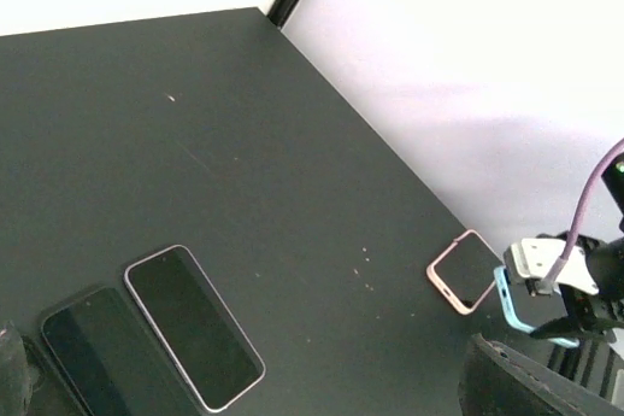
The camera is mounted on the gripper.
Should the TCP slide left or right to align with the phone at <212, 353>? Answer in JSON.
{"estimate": "left"}
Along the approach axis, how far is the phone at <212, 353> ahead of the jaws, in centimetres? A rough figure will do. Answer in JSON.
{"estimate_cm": 25}
